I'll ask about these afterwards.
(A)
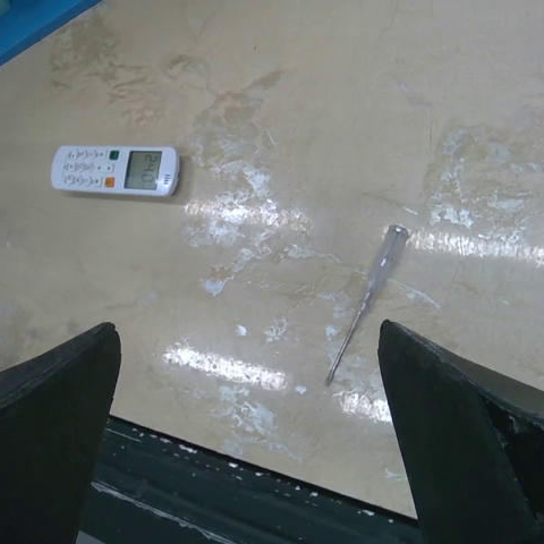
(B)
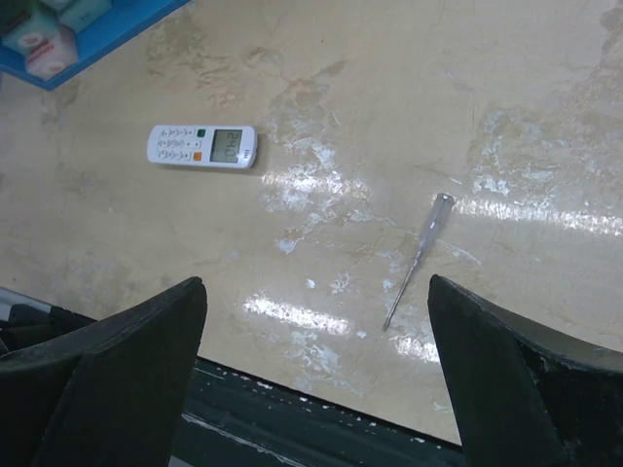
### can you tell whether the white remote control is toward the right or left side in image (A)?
left

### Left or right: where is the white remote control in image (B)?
left

